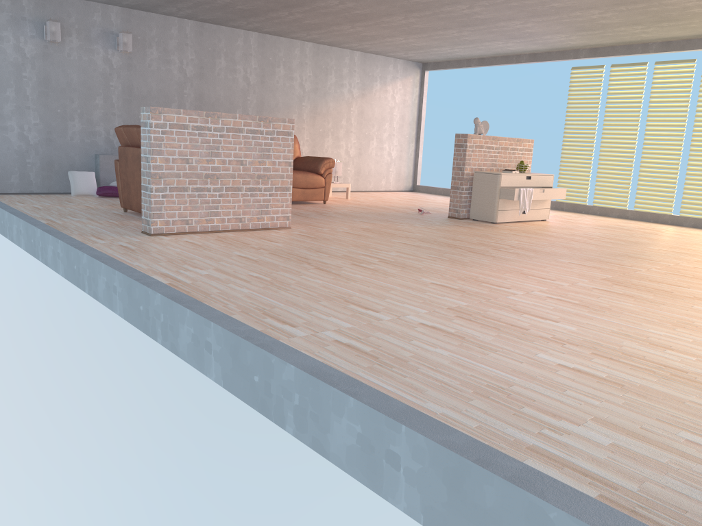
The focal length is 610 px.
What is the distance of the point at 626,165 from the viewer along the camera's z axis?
29.2ft

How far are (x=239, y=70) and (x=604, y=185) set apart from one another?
19.1ft

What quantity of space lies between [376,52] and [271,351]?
9534mm

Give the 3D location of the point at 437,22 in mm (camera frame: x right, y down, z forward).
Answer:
(1122, -3135, 7931)

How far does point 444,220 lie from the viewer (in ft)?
24.6

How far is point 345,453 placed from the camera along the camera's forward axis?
5.79ft

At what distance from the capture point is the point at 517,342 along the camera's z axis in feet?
9.10

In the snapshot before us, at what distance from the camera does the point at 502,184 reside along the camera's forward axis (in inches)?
287

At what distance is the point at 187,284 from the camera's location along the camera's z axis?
3502 mm

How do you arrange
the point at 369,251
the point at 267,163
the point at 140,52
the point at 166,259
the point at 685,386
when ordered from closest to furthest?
1. the point at 685,386
2. the point at 166,259
3. the point at 369,251
4. the point at 267,163
5. the point at 140,52

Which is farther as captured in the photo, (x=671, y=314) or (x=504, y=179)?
(x=504, y=179)

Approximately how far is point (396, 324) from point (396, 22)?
244 inches

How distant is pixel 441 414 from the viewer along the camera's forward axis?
1.97 meters

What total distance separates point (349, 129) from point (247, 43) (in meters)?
2.42

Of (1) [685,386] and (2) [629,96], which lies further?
(2) [629,96]

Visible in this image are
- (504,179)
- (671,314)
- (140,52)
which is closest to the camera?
(671,314)

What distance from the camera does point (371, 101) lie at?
1109 cm

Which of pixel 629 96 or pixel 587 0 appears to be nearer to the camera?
pixel 587 0

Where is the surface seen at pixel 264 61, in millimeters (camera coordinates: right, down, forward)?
(-1352, -3172, 9553)

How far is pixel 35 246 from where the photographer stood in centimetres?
441

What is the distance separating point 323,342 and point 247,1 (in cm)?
593

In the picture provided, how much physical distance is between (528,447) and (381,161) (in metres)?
10.0

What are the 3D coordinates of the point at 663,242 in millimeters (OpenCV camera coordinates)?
(3345, -217, 6512)
